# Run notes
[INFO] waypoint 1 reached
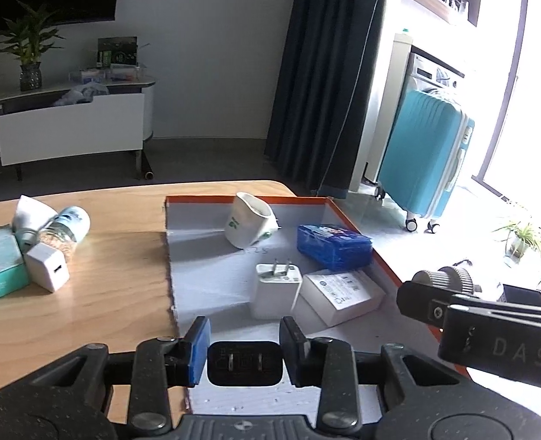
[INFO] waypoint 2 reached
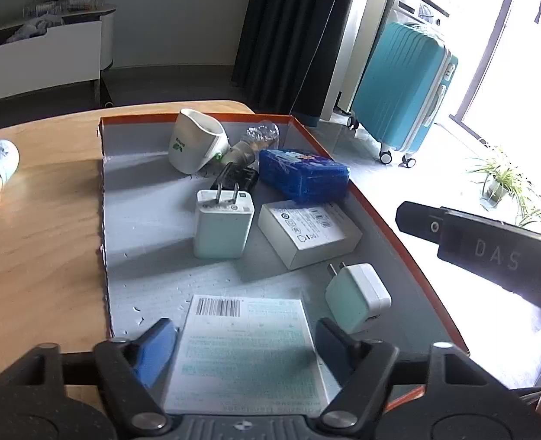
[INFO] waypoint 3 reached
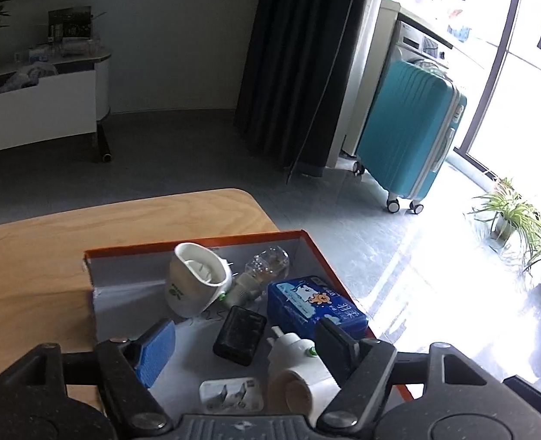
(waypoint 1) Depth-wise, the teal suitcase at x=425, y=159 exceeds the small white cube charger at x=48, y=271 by 96.4 cm.
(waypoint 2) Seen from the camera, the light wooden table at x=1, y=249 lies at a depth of 19.0 cm.
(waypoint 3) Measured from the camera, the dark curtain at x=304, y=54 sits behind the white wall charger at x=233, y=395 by 87.4 cm.
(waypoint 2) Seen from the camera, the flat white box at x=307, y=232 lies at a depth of 24.7 cm.
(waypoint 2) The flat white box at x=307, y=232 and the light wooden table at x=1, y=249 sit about 24.8 cm from each other.
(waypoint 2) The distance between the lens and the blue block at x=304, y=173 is 26.0 cm.
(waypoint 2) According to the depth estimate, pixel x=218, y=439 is 5.0 cm from the camera.
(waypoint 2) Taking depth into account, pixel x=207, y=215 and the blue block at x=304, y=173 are 9.2 cm apart.
